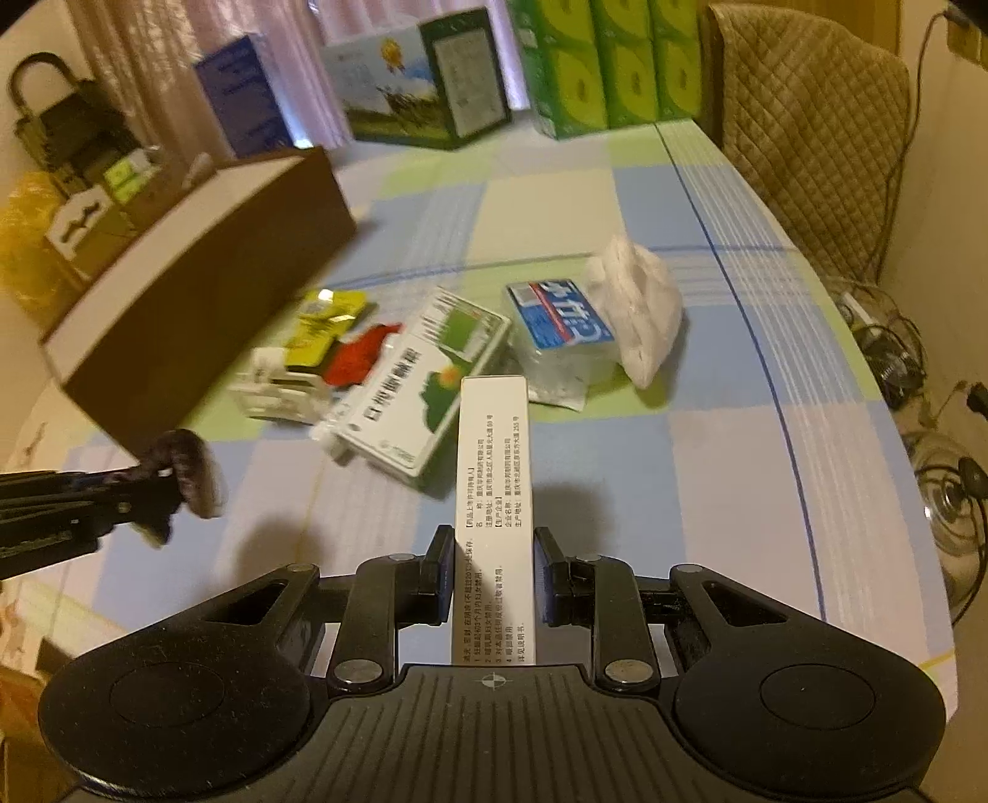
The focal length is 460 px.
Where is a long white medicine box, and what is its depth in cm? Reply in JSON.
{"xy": [493, 470], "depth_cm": 14.7}
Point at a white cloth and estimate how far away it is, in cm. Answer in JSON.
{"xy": [640, 306], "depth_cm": 24.1}
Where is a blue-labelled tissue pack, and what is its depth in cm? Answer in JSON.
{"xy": [559, 319], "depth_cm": 27.7}
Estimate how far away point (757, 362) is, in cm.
27.5
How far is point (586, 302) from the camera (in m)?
0.29
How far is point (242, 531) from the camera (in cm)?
28.0
